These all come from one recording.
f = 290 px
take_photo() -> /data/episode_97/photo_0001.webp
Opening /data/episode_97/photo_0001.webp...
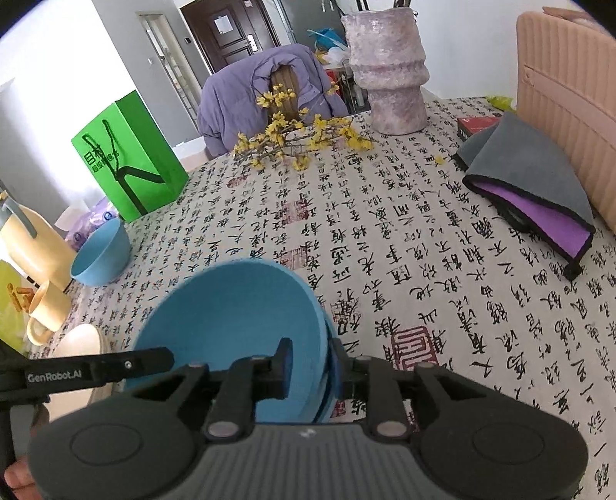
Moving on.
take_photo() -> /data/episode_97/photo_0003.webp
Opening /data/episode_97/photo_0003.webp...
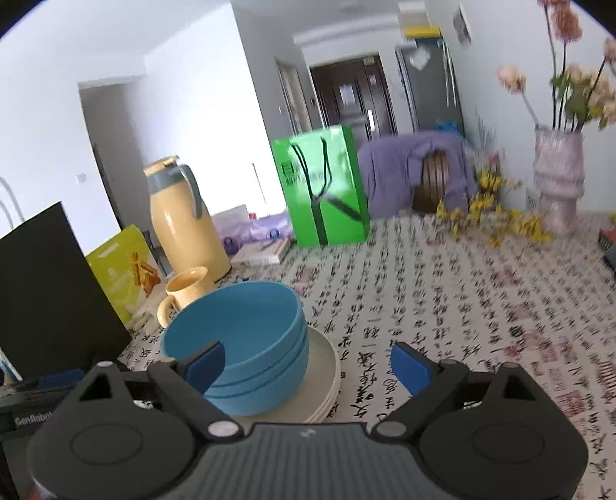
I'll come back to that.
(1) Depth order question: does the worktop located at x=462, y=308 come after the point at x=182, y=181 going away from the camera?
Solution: no
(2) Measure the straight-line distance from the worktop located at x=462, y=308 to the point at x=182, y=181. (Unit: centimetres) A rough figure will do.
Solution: about 60 cm
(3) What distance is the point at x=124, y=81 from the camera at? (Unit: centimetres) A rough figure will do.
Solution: about 230 cm
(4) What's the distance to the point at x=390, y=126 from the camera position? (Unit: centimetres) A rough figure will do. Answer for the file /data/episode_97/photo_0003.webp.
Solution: about 410 cm
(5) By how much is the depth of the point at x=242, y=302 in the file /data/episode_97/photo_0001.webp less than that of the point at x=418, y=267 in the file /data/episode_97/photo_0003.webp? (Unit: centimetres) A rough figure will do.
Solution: 31 cm
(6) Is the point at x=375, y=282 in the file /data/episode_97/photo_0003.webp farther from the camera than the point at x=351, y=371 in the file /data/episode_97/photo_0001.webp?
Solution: yes
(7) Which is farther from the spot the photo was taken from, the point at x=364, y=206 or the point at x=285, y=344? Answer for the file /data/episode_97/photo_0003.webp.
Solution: the point at x=364, y=206
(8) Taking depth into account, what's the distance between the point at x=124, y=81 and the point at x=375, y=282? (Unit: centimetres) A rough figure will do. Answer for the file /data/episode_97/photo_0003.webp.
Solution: about 379 cm
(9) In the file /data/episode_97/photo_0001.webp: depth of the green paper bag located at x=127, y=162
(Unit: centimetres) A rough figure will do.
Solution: about 48 cm
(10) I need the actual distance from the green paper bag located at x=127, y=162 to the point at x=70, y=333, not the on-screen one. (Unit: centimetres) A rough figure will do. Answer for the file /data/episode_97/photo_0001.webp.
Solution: about 36 cm
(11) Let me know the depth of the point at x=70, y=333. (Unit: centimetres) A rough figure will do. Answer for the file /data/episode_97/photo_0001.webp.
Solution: about 34 cm
